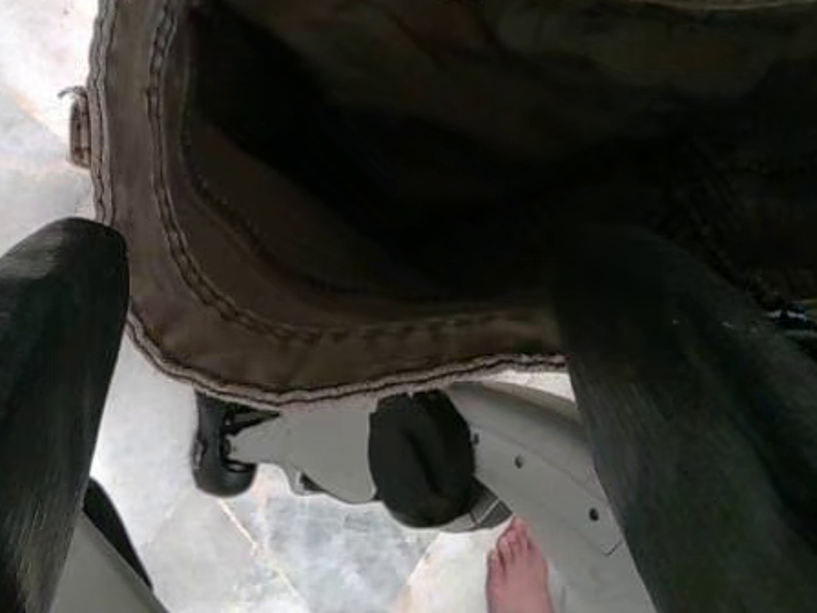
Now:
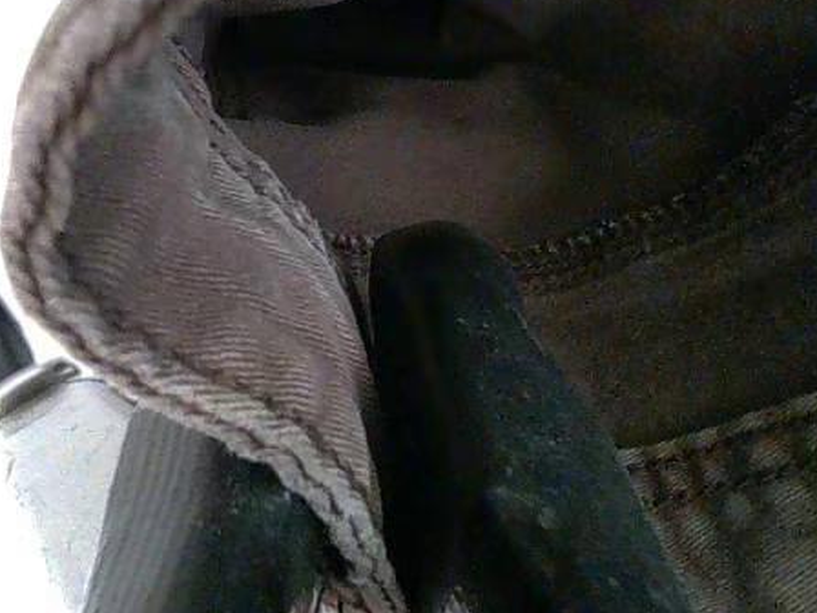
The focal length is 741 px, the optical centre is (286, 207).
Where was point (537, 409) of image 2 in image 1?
on the gripper
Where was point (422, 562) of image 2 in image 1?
on the gripper
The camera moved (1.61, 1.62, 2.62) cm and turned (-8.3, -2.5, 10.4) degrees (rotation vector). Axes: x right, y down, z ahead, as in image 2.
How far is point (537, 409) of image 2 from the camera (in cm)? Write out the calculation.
Same point in image 1: it moves with the camera, so can't triangulate
Estimated depth ≈ 5.9 cm
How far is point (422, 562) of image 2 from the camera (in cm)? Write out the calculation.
Same point in image 1: it moves with the camera, so can't triangulate
Estimated depth ≈ 5.8 cm
